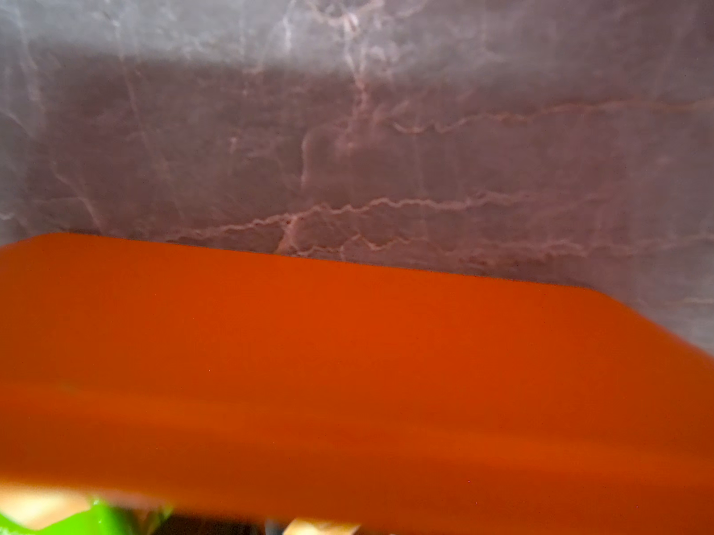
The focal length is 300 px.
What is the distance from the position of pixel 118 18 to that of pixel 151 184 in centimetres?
3.4

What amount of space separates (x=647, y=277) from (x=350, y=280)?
81 millimetres

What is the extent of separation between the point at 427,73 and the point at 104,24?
7.4 cm

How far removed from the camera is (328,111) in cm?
7.1

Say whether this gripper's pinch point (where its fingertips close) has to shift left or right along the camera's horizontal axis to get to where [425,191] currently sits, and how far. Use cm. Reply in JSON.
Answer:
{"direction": "right", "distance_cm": 2.3}

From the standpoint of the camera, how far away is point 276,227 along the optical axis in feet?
0.26

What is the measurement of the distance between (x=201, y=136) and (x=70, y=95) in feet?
0.11

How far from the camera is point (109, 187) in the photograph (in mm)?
75

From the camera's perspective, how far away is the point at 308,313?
0.06 meters

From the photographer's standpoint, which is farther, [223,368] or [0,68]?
[0,68]

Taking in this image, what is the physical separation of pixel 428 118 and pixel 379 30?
0.81 inches

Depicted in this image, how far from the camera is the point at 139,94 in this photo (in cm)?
6.8

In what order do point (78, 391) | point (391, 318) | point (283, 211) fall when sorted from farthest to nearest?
point (283, 211) > point (391, 318) > point (78, 391)

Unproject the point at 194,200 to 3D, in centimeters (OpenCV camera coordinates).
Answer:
(-4.3, -1.7, 7.6)

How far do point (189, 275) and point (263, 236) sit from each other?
0.073ft

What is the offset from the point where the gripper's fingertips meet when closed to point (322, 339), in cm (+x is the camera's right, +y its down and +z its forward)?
(0.1, -3.8, -4.8)

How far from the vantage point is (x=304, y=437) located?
3.2 centimetres

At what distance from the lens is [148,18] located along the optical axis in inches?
2.49

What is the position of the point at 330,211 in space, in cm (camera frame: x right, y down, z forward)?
(-0.7, -1.4, 7.8)

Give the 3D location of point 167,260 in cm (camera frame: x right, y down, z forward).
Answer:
(-4.6, -0.2, 6.9)

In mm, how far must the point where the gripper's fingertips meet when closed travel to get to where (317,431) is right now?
71

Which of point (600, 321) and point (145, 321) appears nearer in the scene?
point (145, 321)

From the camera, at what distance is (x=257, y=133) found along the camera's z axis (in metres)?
0.07

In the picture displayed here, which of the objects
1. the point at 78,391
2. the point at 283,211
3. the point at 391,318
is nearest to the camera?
the point at 78,391

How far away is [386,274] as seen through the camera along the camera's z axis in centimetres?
7.7

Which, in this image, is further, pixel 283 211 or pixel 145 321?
pixel 283 211
